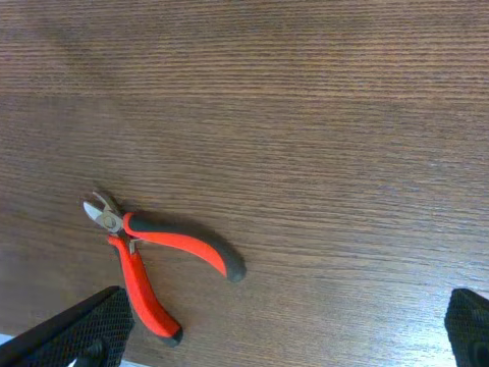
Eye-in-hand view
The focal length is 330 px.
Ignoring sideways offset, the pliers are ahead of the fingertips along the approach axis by 101 millimeters.
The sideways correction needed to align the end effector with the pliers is 96 millimeters left.
